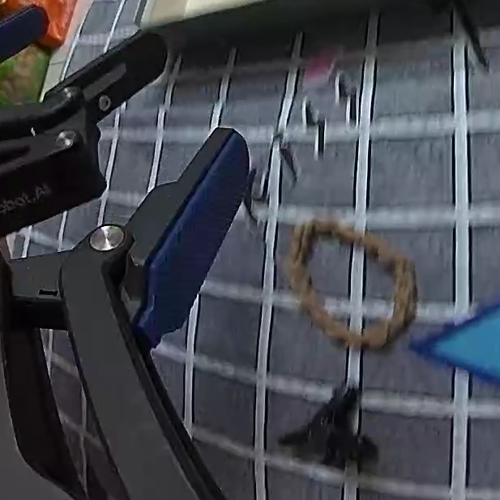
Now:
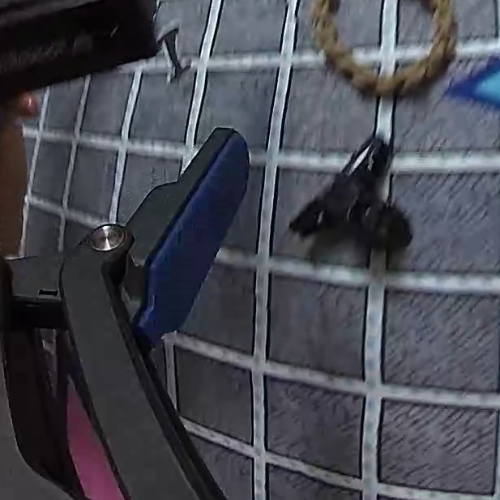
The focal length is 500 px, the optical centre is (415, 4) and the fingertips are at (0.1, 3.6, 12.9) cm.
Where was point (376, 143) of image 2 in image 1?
[347, 387]
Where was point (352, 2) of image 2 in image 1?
[323, 254]
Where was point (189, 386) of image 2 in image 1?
out of view
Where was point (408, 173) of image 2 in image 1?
[374, 410]
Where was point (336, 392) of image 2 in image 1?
out of view
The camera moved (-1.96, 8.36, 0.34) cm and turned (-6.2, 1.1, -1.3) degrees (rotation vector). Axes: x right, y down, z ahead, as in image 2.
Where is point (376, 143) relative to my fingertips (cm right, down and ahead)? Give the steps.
Same point in image 1: (347, 387)
Lens distortion: too large to triangulate
Depth by eye ≈ 15.8 cm
Right of the camera = (x − centre x) × depth / focal length = (376 − 415) × 15.8 / 500 = -1.2 cm
Down from the camera = (y − centre y) × depth / focal length = (143 − 4) × 15.8 / 500 = 4.4 cm
From the fingertips = (right, down, depth) − fingertips = (-1.2, 4.4, 15.8) − (0.1, 3.6, 12.9) = (-1.3, 0.8, 2.9) cm
Between the fingers? no
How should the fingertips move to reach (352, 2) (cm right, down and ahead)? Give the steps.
Same point in image 1: (323, 254)
Lens distortion: too large to triangulate
Depth by eye ≈ 19.4 cm
Right of the camera = (x − centre x) × depth / focal length = (352 − 415) × 19.4 / 500 = -2.4 cm
Down from the camera = (y − centre y) × depth / focal length = (2 − 4) × 19.4 / 500 = -0.1 cm
From the fingertips = (right, down, depth) − fingertips = (-2.4, -0.1, 19.4) − (0.1, 3.6, 12.9) = (-2.5, -3.7, 6.5) cm
Between the fingers? no
